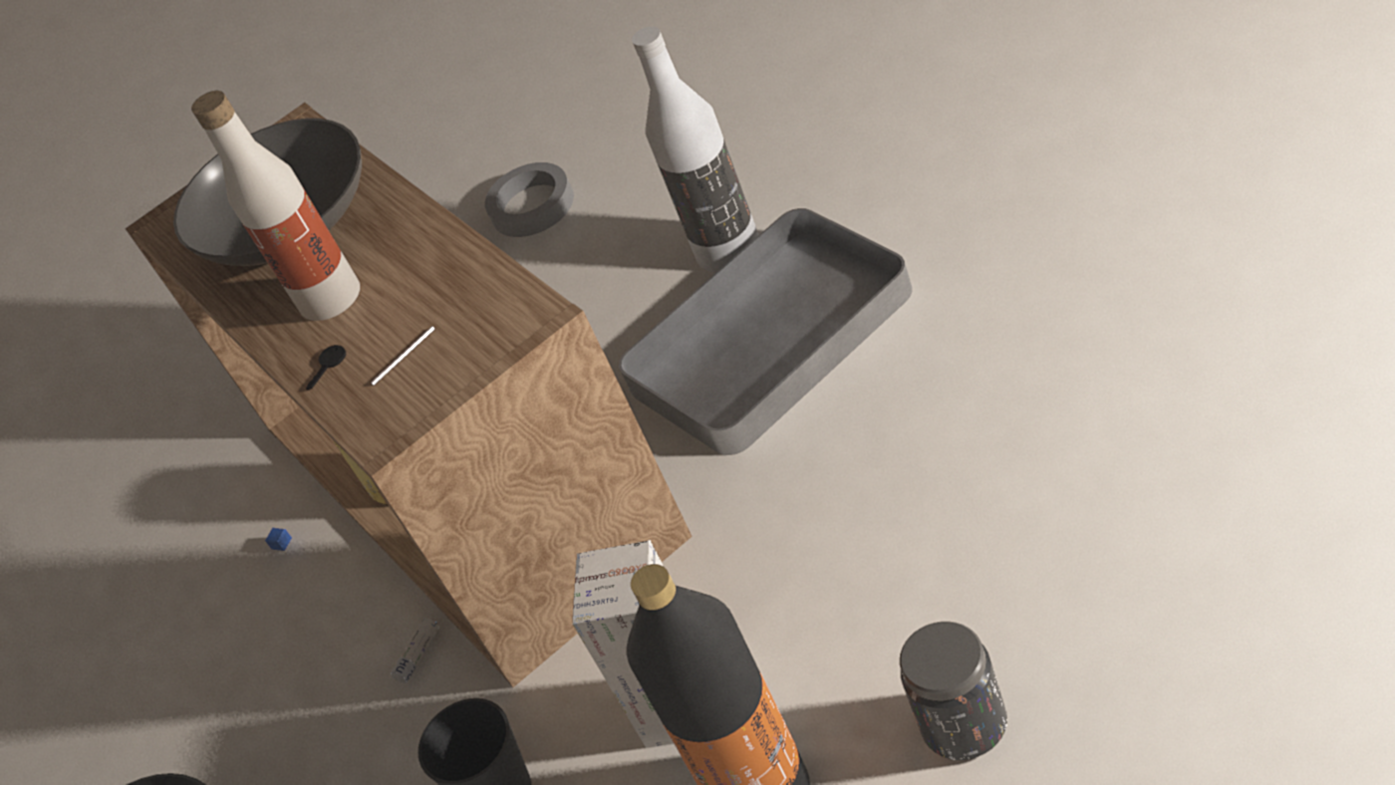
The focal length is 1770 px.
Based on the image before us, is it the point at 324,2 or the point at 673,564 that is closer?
the point at 673,564

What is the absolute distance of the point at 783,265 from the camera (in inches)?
76.39

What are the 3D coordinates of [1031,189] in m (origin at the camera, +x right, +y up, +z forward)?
(0.361, 0.219, 1.910)

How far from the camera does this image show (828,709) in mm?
1548

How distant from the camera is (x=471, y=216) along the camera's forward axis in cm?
216.6

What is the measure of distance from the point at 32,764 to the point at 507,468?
64.1 cm

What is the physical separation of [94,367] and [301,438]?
38.8 cm

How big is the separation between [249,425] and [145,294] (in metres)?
0.34

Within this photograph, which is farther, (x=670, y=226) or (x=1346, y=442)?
(x=670, y=226)

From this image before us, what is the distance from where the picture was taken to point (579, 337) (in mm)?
1510

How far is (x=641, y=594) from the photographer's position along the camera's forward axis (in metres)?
1.29

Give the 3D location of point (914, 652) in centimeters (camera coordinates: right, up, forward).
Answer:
(17.6, -21.0, 143.3)

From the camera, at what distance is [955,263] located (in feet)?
6.13

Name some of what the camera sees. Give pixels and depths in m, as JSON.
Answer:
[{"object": "tray", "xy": [765, 329], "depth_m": 1.882}, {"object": "key", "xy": [328, 361], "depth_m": 1.548}]

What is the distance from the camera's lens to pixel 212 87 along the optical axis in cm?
254.6

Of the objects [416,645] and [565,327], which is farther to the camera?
[416,645]

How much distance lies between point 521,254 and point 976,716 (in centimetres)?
89.7

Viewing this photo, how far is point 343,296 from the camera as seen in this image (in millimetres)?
1587
